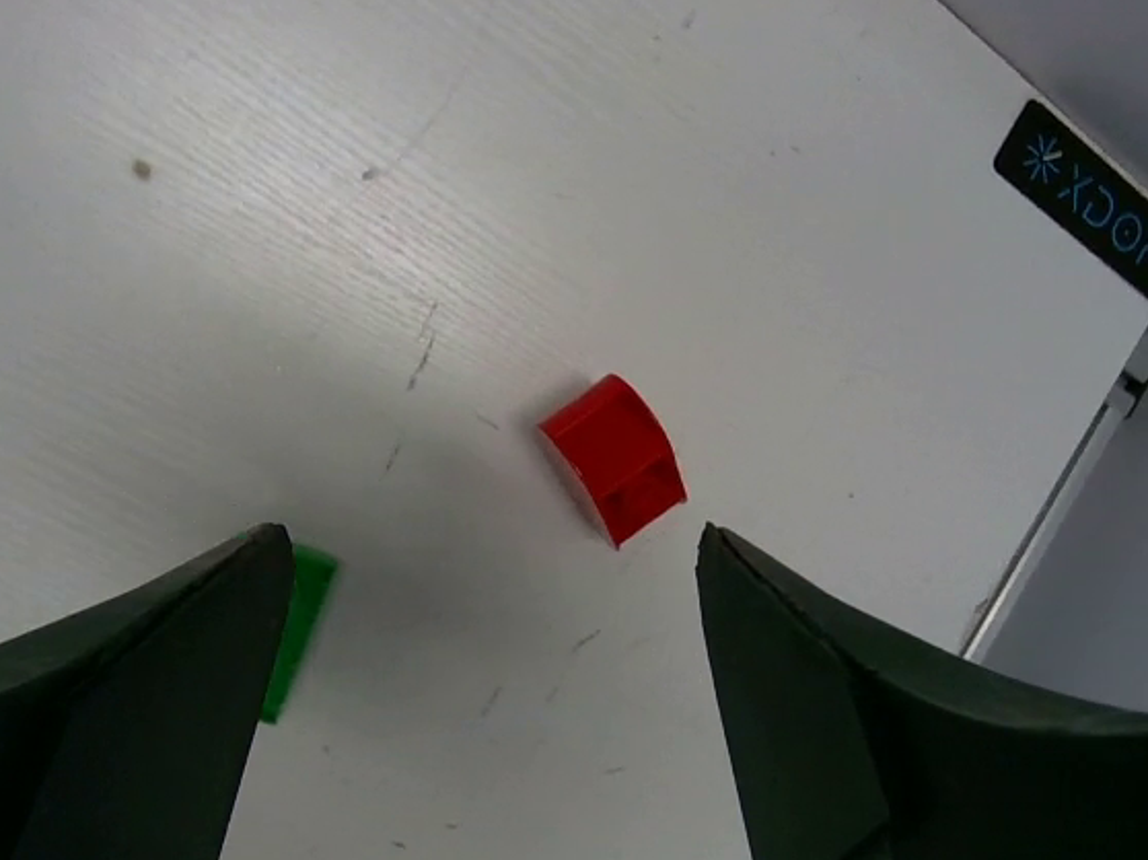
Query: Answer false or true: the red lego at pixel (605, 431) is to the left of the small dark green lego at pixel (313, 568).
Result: false
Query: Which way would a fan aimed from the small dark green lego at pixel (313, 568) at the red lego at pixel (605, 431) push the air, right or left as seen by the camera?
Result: right
